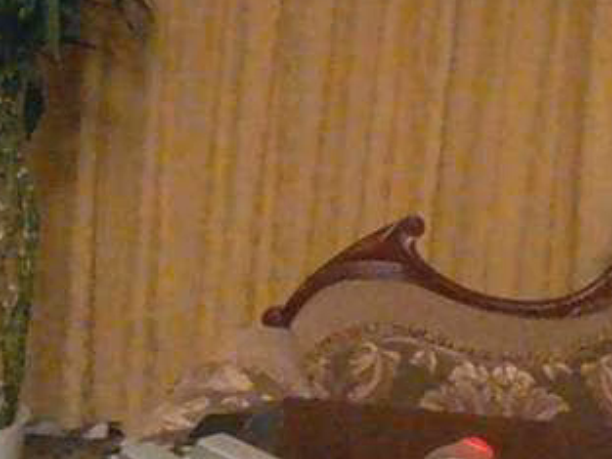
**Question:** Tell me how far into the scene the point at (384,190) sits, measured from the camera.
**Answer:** 2.39 m.

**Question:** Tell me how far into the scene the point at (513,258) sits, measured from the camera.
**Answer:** 2.37 m.

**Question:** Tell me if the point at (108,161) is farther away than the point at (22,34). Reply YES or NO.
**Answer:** YES.

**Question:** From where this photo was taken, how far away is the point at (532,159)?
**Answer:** 2.32 m.

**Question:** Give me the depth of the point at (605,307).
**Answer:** 1.81 m.

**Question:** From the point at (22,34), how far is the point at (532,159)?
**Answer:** 1.43 m.

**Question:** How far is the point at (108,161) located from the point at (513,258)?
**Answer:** 1.29 m.

